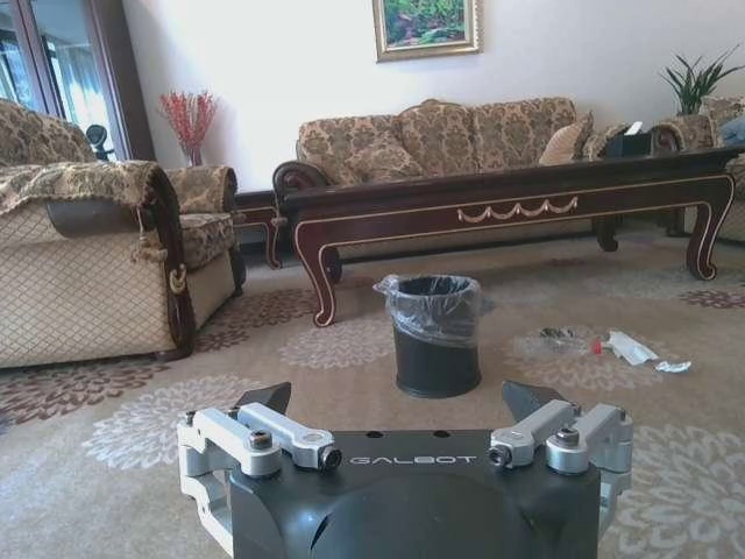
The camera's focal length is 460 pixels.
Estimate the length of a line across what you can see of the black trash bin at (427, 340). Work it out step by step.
Physical size ~ 33.7 cm
Endpoints: (427, 276), (427, 397)
Apparent size = 397 - 276 = 121 px
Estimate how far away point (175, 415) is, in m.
1.132
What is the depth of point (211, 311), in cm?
191.6
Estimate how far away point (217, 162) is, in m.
3.389
